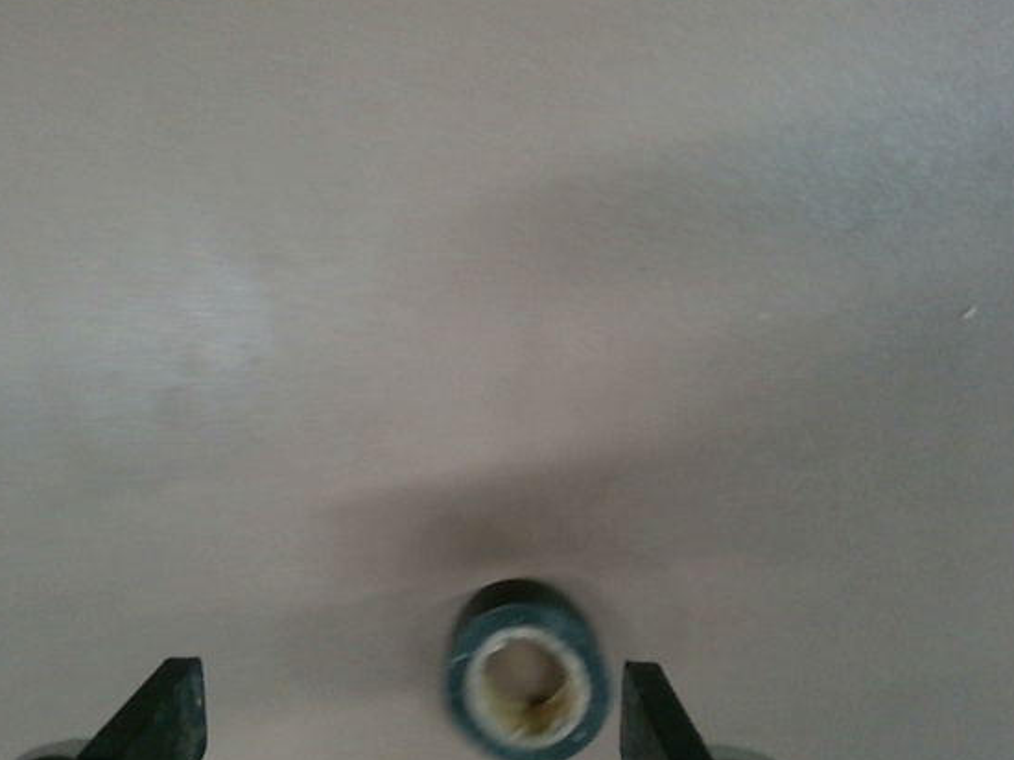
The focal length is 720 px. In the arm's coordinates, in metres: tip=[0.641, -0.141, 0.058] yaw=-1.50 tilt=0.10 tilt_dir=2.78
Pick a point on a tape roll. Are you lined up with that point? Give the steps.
Tape roll: at (528, 687)
Where the gripper would land: (432, 603)
Offset right in the picture ~ 0.030 m
Offset up in the picture ~ -0.027 m
Picture right, in the arm's axes = (cos(yaw), sin(yaw)) = (cos(-1.50), sin(-1.50)) = (0.071, -0.997)
Picture up, in the arm's axes = (-sin(yaw), cos(yaw)) = (0.997, 0.071)
Move = offset right * picture right + offset up * picture up = 0.030 * (0.071, -0.997) + (-0.027) * (0.997, 0.071) = (-0.025, -0.032) m
New position = tip + move = (0.641, -0.141) + (-0.025, -0.032) = (0.616, -0.173) m
Distance to move = sqrt((-0.025)**2 + (-0.032)**2) = 0.041 m
Lined up (within 0.02 m)? 0.041 >= 0.02, so no
